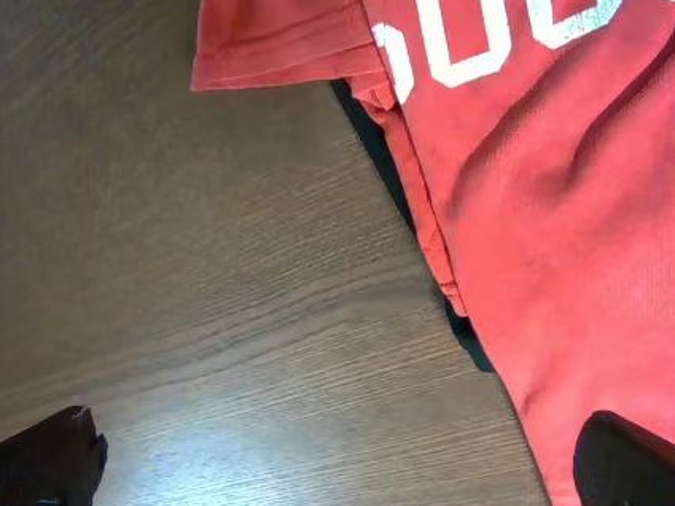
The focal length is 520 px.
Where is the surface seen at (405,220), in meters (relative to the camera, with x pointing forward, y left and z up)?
(0.228, -0.030, 0.014)

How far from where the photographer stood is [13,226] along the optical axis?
30.5 centimetres

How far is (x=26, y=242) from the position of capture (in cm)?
30.5

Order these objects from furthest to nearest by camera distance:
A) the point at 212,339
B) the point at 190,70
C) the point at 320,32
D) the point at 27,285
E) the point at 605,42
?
the point at 27,285
the point at 212,339
the point at 190,70
the point at 320,32
the point at 605,42

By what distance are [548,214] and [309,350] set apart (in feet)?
0.45

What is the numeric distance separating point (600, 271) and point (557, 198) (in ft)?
0.10

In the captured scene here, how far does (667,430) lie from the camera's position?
205 mm

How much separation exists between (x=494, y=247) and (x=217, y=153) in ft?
0.46

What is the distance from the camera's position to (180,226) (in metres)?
0.27

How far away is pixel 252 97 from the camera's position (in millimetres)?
238

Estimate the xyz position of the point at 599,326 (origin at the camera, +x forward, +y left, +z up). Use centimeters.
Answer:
(19.4, -9.8, -2.8)

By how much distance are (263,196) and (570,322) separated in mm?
146

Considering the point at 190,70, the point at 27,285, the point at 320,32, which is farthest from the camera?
the point at 27,285

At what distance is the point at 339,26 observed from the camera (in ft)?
0.64

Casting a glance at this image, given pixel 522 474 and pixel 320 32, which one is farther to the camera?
pixel 522 474

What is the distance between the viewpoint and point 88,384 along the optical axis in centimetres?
32.1

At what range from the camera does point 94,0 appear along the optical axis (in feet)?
0.82

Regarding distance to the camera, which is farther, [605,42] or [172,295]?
[172,295]

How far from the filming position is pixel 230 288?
0.887 feet

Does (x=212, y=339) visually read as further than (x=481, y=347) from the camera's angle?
Yes

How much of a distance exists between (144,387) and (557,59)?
0.901ft

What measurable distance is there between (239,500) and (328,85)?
244 mm

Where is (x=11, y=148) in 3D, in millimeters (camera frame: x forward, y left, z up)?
(290, 184, 59)
